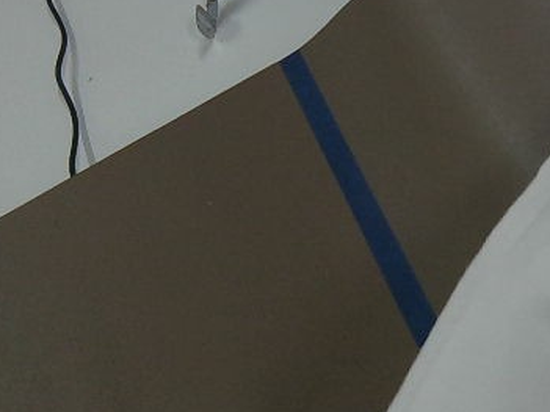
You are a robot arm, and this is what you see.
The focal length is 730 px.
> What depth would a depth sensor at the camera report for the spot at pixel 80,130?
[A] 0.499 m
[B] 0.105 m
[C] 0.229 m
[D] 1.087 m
[A]
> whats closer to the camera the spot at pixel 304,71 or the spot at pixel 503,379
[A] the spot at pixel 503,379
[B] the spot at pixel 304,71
[A]
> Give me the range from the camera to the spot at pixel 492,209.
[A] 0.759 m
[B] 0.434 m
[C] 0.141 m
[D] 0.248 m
[D]
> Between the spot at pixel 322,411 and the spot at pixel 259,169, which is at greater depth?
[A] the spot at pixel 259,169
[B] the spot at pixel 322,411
[A]
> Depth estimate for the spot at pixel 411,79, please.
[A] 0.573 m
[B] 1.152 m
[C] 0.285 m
[C]
